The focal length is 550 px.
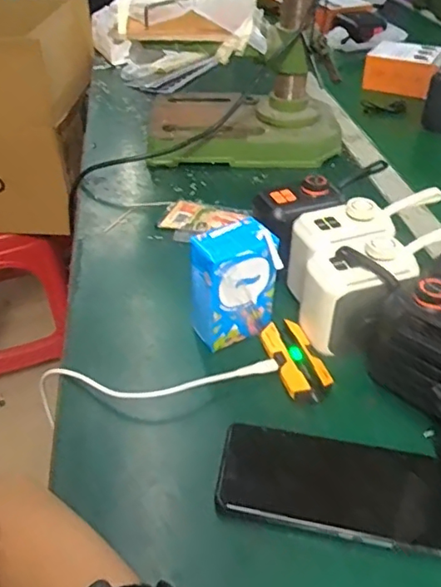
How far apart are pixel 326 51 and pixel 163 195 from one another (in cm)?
29.6

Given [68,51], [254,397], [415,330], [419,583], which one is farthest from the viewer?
[68,51]

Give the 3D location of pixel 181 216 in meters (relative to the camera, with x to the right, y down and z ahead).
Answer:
(-0.049, -0.097, 0.680)

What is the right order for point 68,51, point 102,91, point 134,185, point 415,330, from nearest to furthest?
point 415,330 → point 134,185 → point 102,91 → point 68,51

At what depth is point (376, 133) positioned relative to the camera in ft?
3.153

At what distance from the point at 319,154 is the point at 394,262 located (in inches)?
14.97

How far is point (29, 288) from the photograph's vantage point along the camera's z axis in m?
1.889

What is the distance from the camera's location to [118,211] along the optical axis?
2.384ft

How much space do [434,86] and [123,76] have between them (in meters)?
0.590

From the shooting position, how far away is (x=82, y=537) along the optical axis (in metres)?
0.329

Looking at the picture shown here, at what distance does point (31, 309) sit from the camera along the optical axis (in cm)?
188.5

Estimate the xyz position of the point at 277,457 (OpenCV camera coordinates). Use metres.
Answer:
(0.040, 0.118, 0.418)

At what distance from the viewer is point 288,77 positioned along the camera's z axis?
0.789m

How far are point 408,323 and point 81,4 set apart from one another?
40.77 inches

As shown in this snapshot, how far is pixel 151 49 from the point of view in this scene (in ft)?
2.349

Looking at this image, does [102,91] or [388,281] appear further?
[102,91]

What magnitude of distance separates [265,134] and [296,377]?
1.420 ft

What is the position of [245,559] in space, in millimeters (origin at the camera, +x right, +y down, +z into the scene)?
(16, 181, 400)

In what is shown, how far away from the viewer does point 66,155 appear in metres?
1.133

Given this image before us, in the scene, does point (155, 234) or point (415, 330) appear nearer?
point (415, 330)

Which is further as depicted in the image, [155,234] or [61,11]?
[61,11]

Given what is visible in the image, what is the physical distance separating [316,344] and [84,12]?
957mm

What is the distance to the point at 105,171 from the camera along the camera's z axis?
0.755 metres
